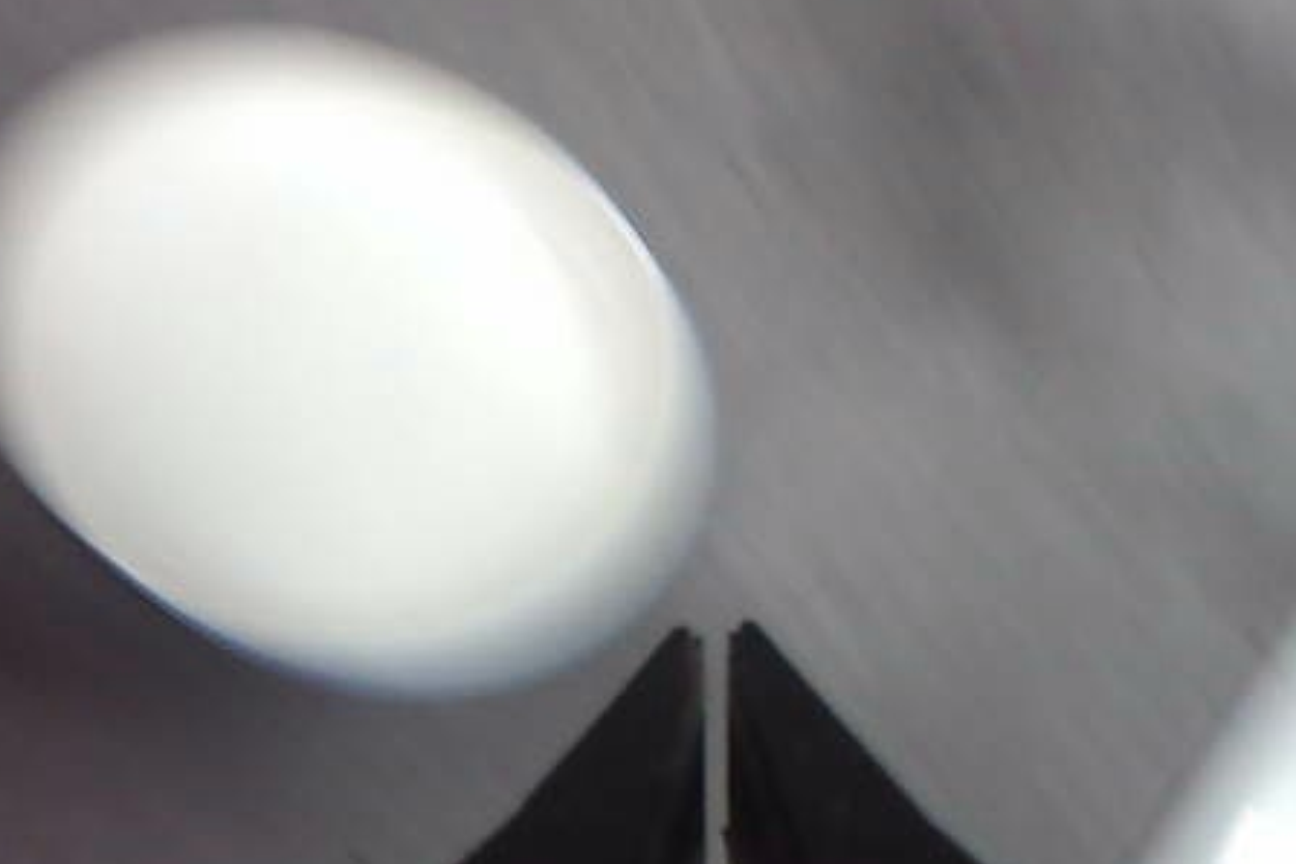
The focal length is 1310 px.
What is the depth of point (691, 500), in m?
0.439
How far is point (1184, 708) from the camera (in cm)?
45.9
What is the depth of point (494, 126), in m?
0.486
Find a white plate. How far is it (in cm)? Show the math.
Position in the image: (320, 349)
Opposite edges: (32, 104), (638, 605)
Apparent size = √((638 - 32)² + (605 - 104)²) = 786 px
Actual size ≈ 26.0 cm
Depth = focal length × actual size / apparent size = 1310 × 26.0 / 786 = 43.3 cm
